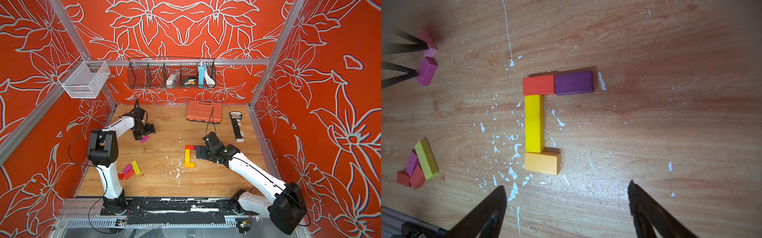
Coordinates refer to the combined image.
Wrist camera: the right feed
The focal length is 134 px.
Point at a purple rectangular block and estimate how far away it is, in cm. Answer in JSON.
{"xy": [573, 82], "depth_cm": 20.3}
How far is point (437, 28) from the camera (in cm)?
33.1
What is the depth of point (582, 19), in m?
0.214
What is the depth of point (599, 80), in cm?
20.4
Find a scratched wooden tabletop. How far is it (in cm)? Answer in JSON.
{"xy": [669, 123], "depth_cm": 17.4}
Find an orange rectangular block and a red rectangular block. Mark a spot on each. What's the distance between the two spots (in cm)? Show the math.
Orange rectangular block: pixel (542, 163), depth ≈ 21.9 cm
Red rectangular block: pixel (538, 85), depth ≈ 22.2 cm
Difference across the image ≈ 12.0 cm
Depth difference = 22.2 - 21.9 = 0.3 cm
Total distance = sqrt(difference across the image^2 + depth difference^2) = sqrt(12.0^2 + 0.3^2) = 12.0 cm
